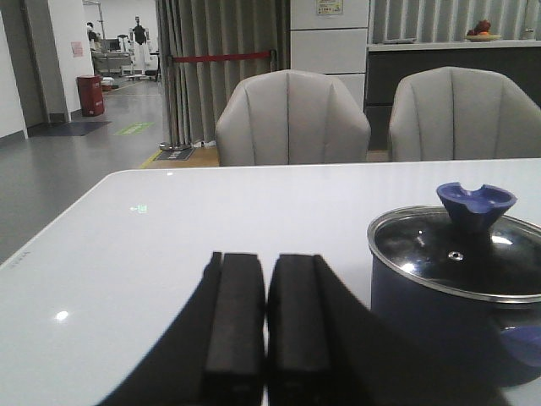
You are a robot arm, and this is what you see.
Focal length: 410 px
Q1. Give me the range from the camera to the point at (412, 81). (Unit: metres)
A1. 1.320 metres

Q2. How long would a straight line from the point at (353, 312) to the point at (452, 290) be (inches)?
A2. 9.9 inches

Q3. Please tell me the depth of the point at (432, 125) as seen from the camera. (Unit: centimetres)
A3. 131.7 centimetres

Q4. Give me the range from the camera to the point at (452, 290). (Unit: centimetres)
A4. 30.4 centimetres

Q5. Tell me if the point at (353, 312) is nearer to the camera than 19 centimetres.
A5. Yes

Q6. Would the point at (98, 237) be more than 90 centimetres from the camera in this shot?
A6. No

